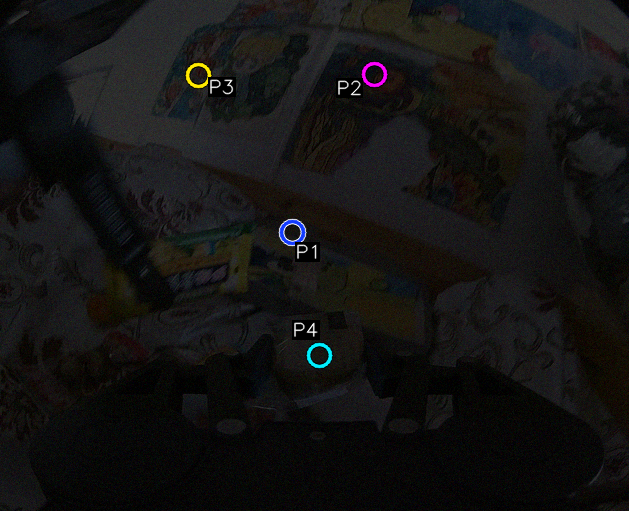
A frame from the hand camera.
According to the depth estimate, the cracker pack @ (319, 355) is 12.4 centimeters from the camera.
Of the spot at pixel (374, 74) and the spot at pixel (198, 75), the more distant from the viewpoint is the spot at pixel (198, 75).
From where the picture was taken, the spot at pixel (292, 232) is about 60.2 centimeters away.
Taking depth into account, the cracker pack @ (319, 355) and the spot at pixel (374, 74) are 70.3 centimeters apart.
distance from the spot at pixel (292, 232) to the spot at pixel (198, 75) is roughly 62.9 centimeters
